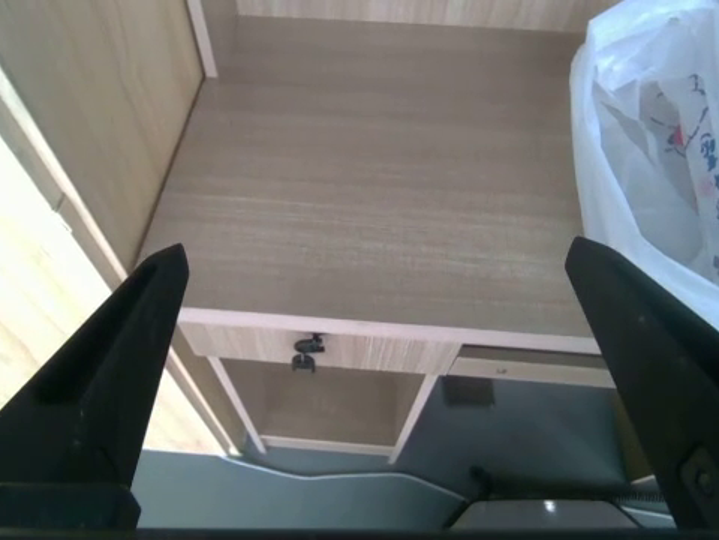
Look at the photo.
1. Along the viewing direction, how far away is the drawer lock located at (306, 348)? I need it in cm. A rough figure will do. Number only.
47
2. Along the viewing direction, how far away is the bag located at (704, 150)? I need it in cm. A rough figure will do. Number only.
51
3. Along the viewing direction, how far away is the surface at (180, 95)? I need it in cm. A rough figure will do. Number only.
54
4. Along the viewing direction, how far away is the surface at (35, 140)? I need it in cm. A rough figure will do. Number only.
31
5. Along the viewing direction, how far away is the surface at (149, 483)? I need it in cm. A rough figure will do. Number only.
99
6. Along the viewing direction, how far away is the surface at (355, 56)? I need it in cm. A rough figure will do. Number only.
65
7. From the camera's viewpoint, is the surface at (41, 275) closer in than the surface at (695, 96)?
Yes.
8. Report the depth value at the surface at (87, 287). I need it in cm. A rough figure will do. Number only.
43
